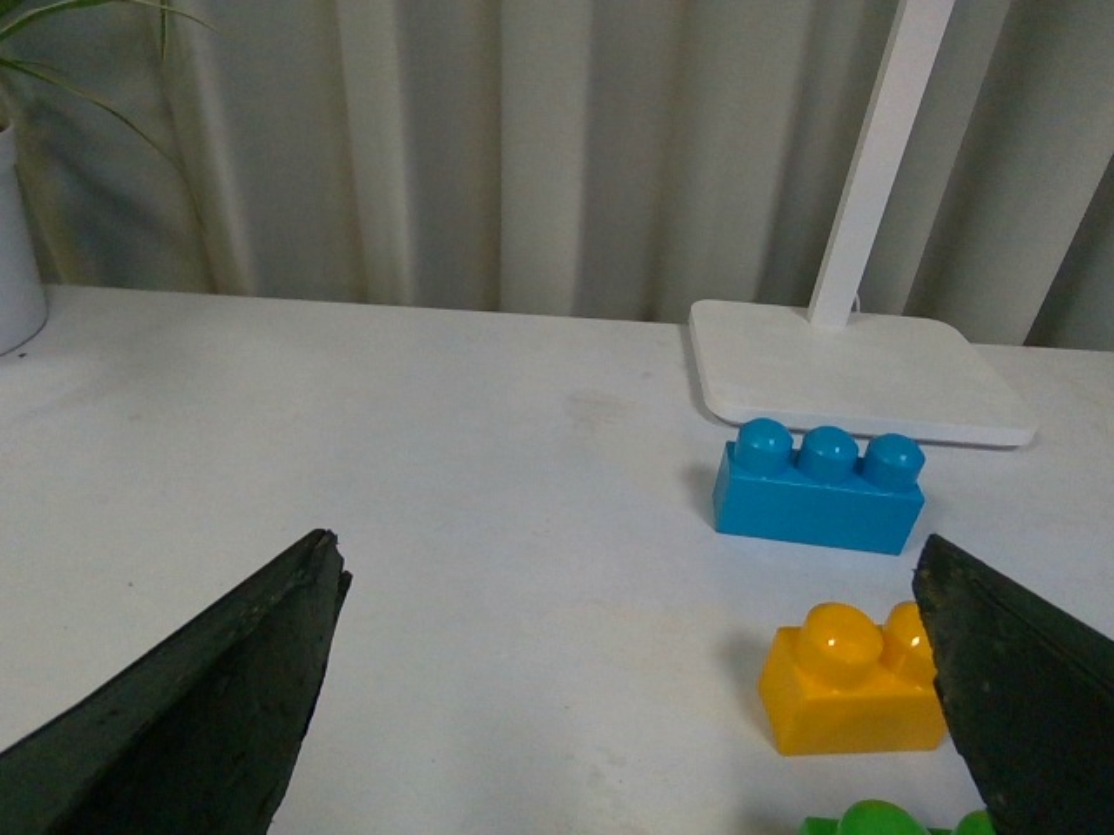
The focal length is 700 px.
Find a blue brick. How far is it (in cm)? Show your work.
Location: (818, 494)
Endpoints: (720, 472), (923, 498)
Size in pixels = √((923 - 720)² + (498 - 472)²) = 205 px
True size ≈ 9.9 cm
Distance = focal length · true size / size in pixels = 700 · 9.9 / 205 = 33.8 cm
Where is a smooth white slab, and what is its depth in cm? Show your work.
Location: (907, 374)
Endpoints: (697, 360), (1009, 387)
Size in pixels = √((1009 - 697)² + (387 - 360)²) = 313 px
True size ≈ 22.0 cm
Distance = focal length · true size / size in pixels = 700 · 22.0 / 313 = 49.2 cm
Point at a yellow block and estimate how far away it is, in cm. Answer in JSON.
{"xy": [845, 686], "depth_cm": 24.2}
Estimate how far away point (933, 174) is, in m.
0.542
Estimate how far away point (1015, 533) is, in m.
0.380
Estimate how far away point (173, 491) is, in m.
0.369
